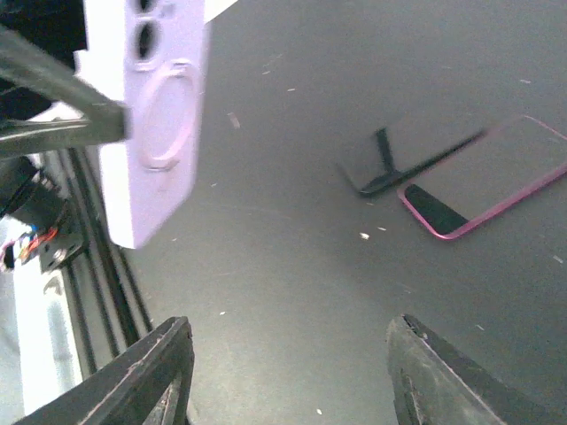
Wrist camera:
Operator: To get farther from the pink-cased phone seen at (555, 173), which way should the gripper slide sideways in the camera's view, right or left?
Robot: left
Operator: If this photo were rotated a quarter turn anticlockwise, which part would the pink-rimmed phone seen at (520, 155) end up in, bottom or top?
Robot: top
